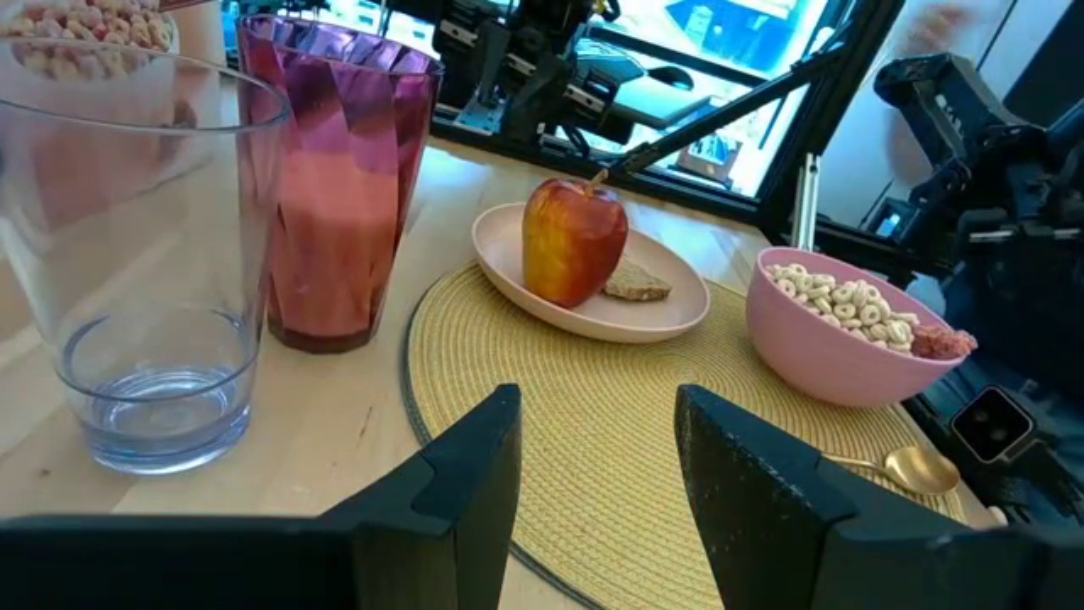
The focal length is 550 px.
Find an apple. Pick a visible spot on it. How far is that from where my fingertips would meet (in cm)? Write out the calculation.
Where the fingertips would meet: at (598, 406), depth ≈ 11.0 cm
Apple: at (573, 217), depth ≈ 36.7 cm
Forward = object depth - fingertip depth = 36.7 - 11.0 = 25.7 cm
Right of the fingertips ≈ 0.7 cm
Down from the fingertips ≈ -8.1 cm
Distance = √(forward² + right² + down²) = √(25.7² + 0.7² + (-8.1)²) = 27.0 cm
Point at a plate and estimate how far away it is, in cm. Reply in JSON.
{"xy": [615, 321], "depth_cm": 41.6}
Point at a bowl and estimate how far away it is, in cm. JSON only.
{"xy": [852, 373], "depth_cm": 38.5}
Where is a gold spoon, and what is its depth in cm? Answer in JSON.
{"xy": [920, 468], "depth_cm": 37.4}
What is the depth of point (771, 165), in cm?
74.9
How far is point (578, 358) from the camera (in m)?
0.37
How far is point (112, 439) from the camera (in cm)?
20.8
